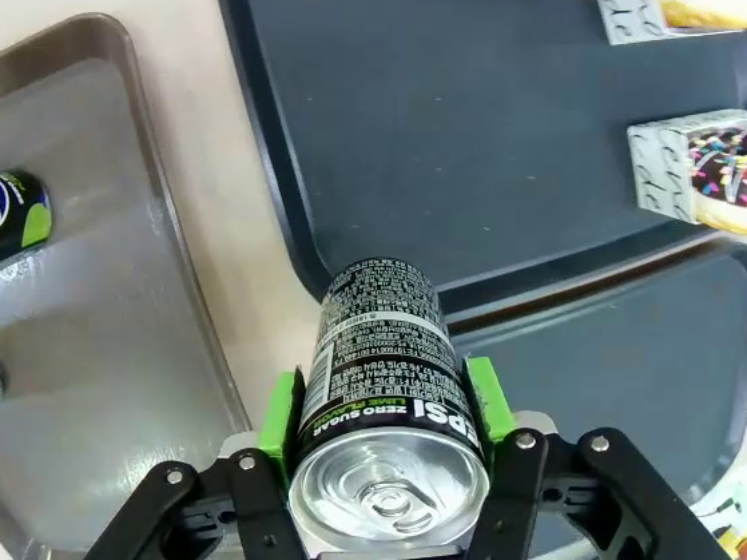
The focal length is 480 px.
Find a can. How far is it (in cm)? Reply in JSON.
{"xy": [384, 385], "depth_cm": 11.0}
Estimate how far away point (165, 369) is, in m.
0.276
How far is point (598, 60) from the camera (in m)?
0.244
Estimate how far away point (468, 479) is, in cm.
9.9
